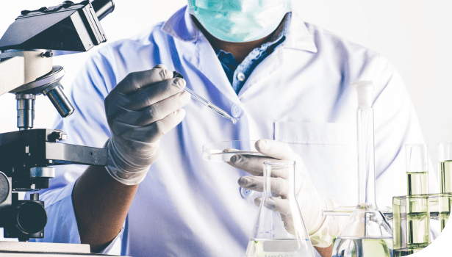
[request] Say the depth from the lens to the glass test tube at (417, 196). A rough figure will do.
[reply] 73 cm or so.
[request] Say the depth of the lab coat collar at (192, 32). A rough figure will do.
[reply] 129 cm or so.
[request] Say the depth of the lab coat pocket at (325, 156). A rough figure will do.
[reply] 126 cm or so.
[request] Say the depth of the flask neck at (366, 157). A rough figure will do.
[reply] 76 cm or so.
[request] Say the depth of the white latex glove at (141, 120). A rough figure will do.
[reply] 100 cm or so.
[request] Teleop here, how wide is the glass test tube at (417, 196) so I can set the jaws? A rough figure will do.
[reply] Probably around 2 cm.
